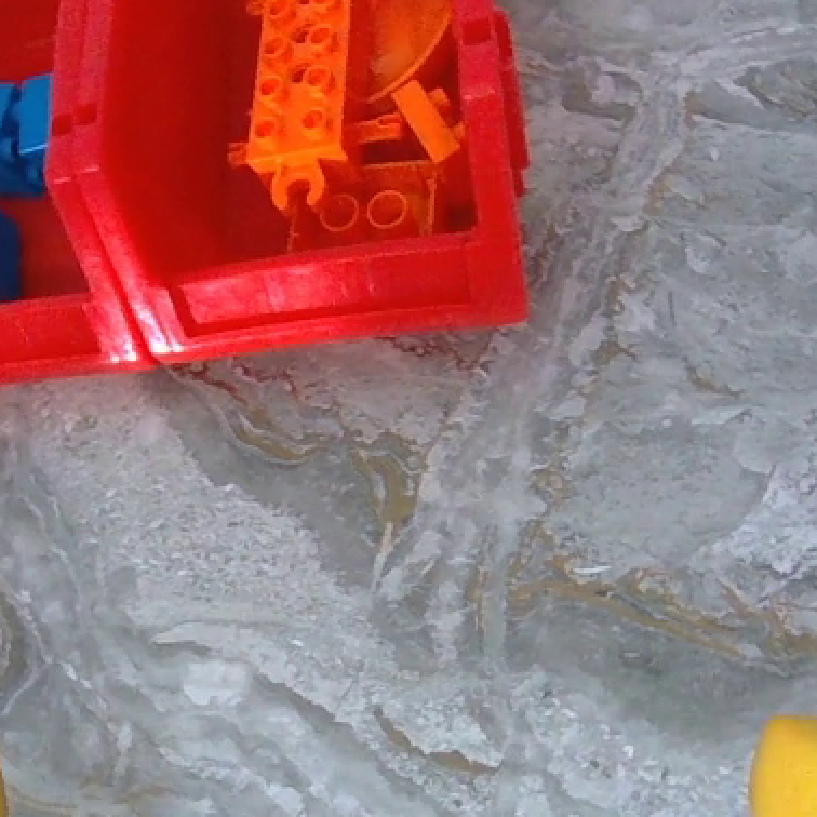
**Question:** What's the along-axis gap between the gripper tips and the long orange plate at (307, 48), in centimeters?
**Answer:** 22.8 cm

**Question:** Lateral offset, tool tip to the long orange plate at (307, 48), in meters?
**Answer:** left by 0.019 m

